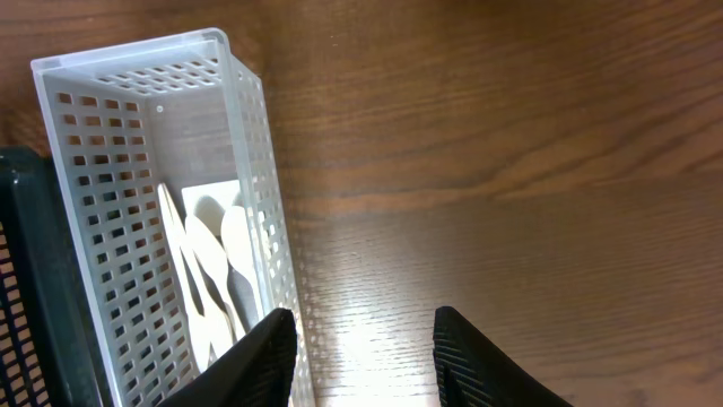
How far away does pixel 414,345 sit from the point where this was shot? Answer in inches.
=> 12.7 in
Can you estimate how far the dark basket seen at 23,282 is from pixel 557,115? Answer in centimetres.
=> 47.0 cm
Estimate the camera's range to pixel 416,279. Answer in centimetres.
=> 31.3 cm
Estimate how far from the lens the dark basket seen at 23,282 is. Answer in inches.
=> 12.5 in
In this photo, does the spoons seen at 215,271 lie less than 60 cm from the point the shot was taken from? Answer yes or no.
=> yes
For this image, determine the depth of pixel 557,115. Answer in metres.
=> 0.286 m
